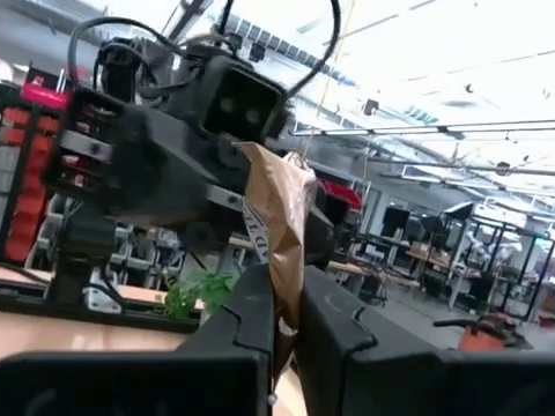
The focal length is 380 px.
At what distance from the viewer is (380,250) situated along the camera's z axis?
499.4 cm

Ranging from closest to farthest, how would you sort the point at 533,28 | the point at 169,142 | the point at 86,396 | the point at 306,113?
the point at 86,396 < the point at 169,142 < the point at 533,28 < the point at 306,113

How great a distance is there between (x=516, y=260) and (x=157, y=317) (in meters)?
5.36

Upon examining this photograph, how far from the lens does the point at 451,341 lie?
150.76 inches

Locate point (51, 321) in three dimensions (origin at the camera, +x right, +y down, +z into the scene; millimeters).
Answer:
(-328, 165, 511)

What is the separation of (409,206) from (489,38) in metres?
2.27

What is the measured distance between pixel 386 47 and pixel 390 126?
118.0 centimetres

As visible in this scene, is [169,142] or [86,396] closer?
[86,396]

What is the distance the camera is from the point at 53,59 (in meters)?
3.76

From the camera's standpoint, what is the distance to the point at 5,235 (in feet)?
7.14

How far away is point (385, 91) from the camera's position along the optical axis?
15.848 feet

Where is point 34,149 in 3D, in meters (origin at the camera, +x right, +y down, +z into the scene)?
(-1.472, -0.354, 2.123)

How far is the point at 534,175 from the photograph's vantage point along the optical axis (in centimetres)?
489.9

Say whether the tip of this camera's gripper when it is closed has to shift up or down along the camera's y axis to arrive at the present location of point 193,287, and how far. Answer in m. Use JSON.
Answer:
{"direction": "down", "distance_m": 0.107}

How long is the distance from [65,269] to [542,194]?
18.847 feet

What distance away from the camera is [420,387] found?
0.133ft

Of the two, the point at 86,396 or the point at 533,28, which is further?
the point at 533,28

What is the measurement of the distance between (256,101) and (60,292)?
0.47 metres

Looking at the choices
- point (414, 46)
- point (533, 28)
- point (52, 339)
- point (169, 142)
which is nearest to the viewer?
point (169, 142)

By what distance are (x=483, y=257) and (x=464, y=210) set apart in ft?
2.05

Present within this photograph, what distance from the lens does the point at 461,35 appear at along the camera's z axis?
356.8 centimetres

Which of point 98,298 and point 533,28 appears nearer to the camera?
point 98,298

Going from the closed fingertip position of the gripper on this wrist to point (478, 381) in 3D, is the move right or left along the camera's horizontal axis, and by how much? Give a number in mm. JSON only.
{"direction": "right", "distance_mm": 18}

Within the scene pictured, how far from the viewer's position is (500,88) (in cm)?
411.4

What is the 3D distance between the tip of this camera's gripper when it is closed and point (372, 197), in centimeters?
528.7

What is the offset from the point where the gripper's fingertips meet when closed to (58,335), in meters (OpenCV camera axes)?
(-0.300, 0.156, 0.372)

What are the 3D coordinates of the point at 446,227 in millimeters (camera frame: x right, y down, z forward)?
(2184, 247, 5054)
